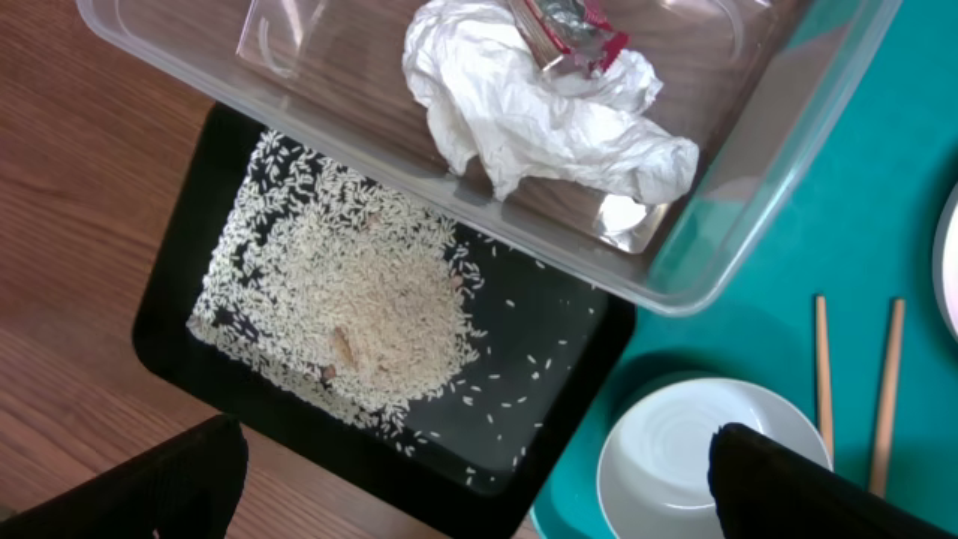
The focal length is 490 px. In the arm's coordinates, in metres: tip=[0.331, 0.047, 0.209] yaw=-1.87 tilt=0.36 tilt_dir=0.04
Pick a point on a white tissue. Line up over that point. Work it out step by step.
White tissue: pixel (560, 128)
Going straight down, the gripper lands at: (521, 284)
Offset right in the image: about 0.020 m
Offset up in the image: about 0.087 m
Image right, in the arm's axes = (cos(yaw), sin(yaw)) = (cos(-1.87), sin(-1.87)) = (-0.295, -0.956)
Image up, in the arm's axes = (-sin(yaw), cos(yaw)) = (0.956, -0.295)
Move = offset right * image right + offset up * image up = 0.020 * (-0.295, -0.956) + 0.087 * (0.956, -0.295) = (0.077, -0.045) m
Target = tip + move = (0.331, 0.047) + (0.077, -0.045) = (0.408, 0.002) m
Distance to move = sqrt(0.077^2 + (-0.045)^2) = 0.089 m
Lined up to begin with (within 0.02 m)? 0.089 >= 0.02, so no
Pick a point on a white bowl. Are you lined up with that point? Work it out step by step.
White bowl: pixel (656, 502)
Going straight down, the gripper lands at: (521, 284)
Offset right in the image: about 0.090 m
Offset up in the image: about -0.139 m
Image right, in the arm's axes = (cos(yaw), sin(yaw)) = (cos(-1.87), sin(-1.87)) = (-0.295, -0.956)
Image up, in the arm's axes = (-sin(yaw), cos(yaw)) = (0.956, -0.295)
Move = offset right * image right + offset up * image up = 0.090 * (-0.295, -0.956) + (-0.139) * (0.956, -0.295) = (-0.159, -0.045) m
Target = tip + move = (0.331, 0.047) + (-0.159, -0.045) = (0.172, 0.002) m
Distance to move = sqrt((-0.159)^2 + (-0.045)^2) = 0.165 m
Lined up (within 0.02 m)? 0.165 >= 0.02, so no
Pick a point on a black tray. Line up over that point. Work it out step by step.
Black tray: pixel (481, 509)
Going straight down, the gripper lands at: (521, 284)
Offset right in the image: about -0.023 m
Offset up in the image: about -0.153 m
Image right, in the arm's axes = (cos(yaw), sin(yaw)) = (cos(-1.87), sin(-1.87)) = (-0.295, -0.956)
Image up, in the arm's axes = (-sin(yaw), cos(yaw)) = (0.956, -0.295)
Move = offset right * image right + offset up * image up = -0.023 * (-0.295, -0.956) + (-0.153) * (0.956, -0.295) = (-0.139, 0.067) m
Target = tip + move = (0.331, 0.047) + (-0.139, 0.067) = (0.192, 0.114) m
Distance to move = sqrt((-0.139)^2 + 0.067^2) = 0.154 m
Lined up to begin with (within 0.02 m)? 0.154 >= 0.02, so no
